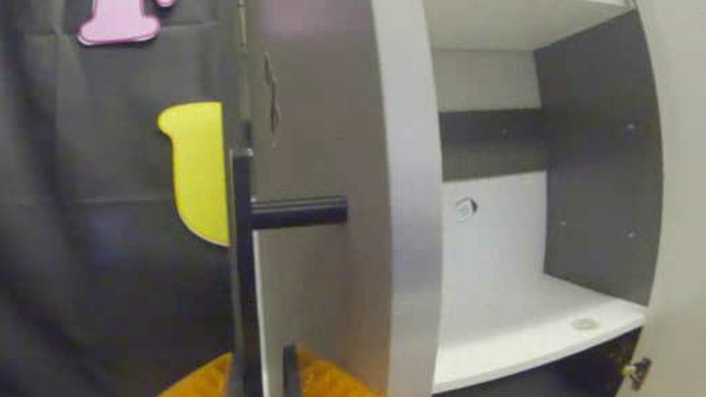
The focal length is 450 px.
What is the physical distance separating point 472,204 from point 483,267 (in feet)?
0.414

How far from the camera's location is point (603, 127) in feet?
1.879

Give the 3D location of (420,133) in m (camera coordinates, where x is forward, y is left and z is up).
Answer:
(0.112, -0.018, 0.019)

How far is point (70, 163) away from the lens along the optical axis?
2.451 feet

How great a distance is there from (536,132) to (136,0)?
85.8cm

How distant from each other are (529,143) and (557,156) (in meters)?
0.056

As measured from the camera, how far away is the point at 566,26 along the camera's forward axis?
1.762ft

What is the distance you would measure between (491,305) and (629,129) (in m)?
0.369

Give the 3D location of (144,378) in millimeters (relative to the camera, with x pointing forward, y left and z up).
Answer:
(845, 438, -487)

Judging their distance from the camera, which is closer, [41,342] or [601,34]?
[601,34]

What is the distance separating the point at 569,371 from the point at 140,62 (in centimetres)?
109.7

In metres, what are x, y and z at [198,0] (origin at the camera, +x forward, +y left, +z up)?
(0.808, 0.320, 0.482)

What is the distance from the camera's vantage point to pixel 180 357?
867 mm

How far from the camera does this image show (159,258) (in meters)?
0.830

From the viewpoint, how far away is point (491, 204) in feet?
2.290

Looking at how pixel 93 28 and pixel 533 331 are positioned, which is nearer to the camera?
pixel 533 331

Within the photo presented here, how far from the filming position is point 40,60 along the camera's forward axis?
69.7 centimetres

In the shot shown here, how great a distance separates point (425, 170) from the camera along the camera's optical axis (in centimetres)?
11.3

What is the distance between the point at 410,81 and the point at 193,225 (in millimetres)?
792

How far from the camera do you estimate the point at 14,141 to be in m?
0.692

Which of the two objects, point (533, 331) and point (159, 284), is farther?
point (159, 284)
